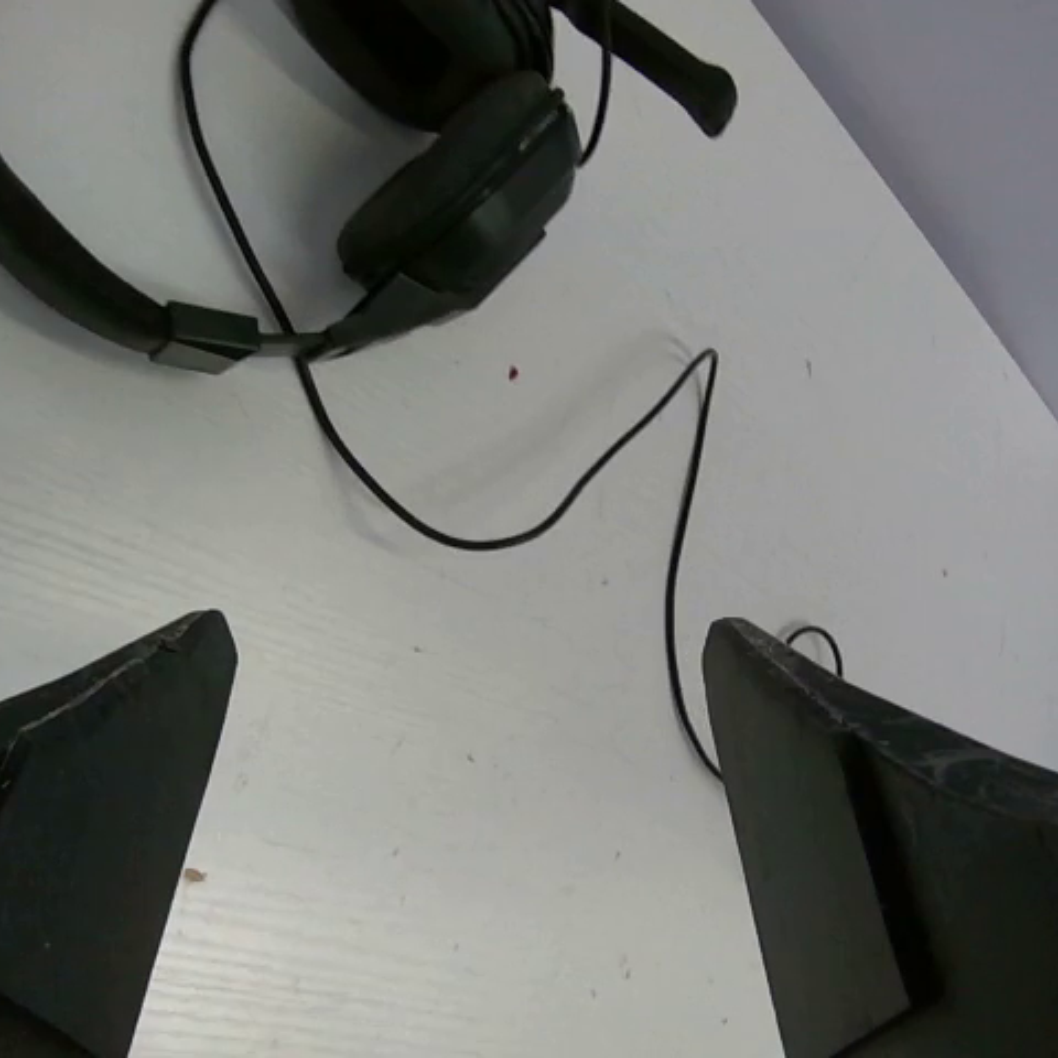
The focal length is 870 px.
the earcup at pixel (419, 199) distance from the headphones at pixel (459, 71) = 0.060 m
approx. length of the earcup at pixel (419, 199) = 0.082 m
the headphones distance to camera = 0.279 m
